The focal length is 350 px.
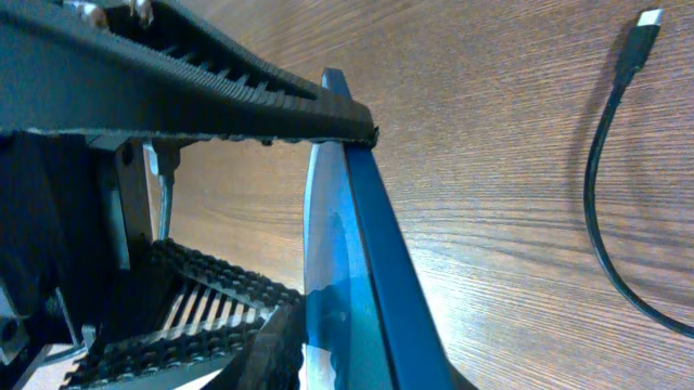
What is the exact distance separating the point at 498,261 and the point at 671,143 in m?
0.103

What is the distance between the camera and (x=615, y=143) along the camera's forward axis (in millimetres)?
169

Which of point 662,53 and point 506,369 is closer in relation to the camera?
point 662,53

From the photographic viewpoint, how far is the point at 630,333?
0.172 metres

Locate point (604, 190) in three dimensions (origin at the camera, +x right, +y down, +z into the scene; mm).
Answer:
(130, -2, 173)

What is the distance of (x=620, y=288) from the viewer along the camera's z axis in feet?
0.532

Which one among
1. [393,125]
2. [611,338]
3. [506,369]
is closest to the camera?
[611,338]

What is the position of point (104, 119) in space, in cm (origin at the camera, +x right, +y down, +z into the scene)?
(-4.3, -1.3, 6.3)

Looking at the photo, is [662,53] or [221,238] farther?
[221,238]

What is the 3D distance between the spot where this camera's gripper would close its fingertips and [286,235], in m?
0.301

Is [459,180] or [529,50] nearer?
[529,50]

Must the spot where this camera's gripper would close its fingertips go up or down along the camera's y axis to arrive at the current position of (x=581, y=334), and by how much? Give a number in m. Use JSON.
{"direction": "down", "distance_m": 0.041}

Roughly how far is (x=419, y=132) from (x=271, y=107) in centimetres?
18.9

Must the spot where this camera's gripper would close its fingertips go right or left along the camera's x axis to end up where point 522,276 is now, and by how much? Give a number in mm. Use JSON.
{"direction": "right", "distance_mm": 106}

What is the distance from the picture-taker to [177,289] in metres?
0.138

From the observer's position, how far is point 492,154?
213 mm

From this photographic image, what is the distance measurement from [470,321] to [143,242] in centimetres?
20.2

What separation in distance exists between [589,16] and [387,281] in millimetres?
187

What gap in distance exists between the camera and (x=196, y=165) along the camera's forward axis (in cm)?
56.3

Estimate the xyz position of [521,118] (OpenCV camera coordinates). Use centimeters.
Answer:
(10.1, -4.3, 19.9)

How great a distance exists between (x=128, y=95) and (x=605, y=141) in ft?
0.654

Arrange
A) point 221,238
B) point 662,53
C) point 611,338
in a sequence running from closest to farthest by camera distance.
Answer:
point 662,53 → point 611,338 → point 221,238

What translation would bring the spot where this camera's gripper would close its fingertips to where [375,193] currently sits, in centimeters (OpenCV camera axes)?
(0.7, -3.5, -1.8)

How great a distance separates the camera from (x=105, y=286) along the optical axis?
12.6cm

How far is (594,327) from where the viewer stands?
18.3cm

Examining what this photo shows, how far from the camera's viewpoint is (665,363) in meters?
0.164

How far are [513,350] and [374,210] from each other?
0.198 metres
